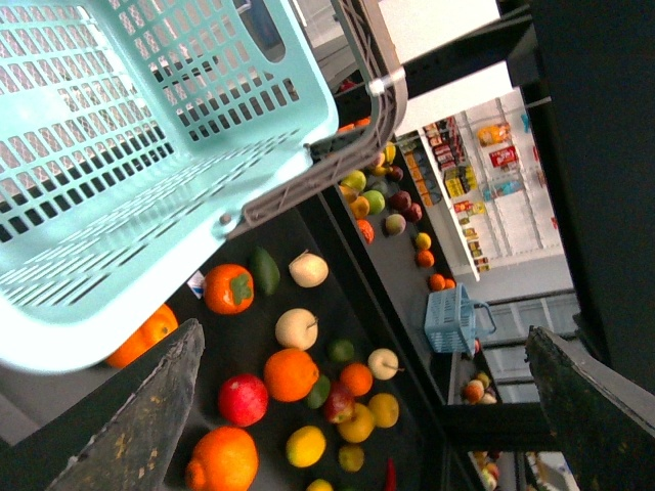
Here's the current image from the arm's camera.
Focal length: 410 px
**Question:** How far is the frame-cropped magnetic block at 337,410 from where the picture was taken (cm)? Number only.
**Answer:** not in view

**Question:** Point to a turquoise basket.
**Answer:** 133,154

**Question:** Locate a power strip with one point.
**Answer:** no power strip in view

